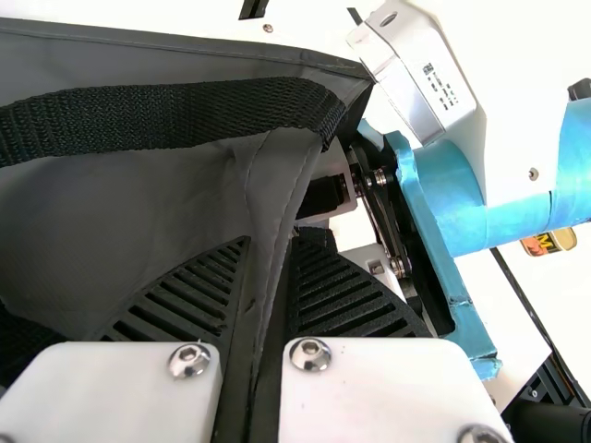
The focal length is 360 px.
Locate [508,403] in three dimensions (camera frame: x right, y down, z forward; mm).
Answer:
(272, 240, 455)

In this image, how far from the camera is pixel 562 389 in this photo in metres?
0.504

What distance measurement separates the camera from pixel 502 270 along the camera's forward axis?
525 mm

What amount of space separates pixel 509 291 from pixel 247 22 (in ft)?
1.722

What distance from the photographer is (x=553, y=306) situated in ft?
1.784

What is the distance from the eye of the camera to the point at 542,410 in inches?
17.19

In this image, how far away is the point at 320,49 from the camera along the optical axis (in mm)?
515

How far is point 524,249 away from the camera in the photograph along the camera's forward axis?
556 mm

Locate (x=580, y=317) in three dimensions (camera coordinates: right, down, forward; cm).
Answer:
(45.0, 15.9, 56.3)

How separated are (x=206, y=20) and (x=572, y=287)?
67.9 cm

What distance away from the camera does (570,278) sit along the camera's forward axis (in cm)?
58.1

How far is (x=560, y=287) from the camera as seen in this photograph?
0.565 meters

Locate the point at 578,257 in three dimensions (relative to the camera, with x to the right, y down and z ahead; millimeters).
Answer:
(482, 70, 607)

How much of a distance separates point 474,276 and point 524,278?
0.106 m

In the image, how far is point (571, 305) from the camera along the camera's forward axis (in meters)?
0.561

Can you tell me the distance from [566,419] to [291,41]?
1.887 ft
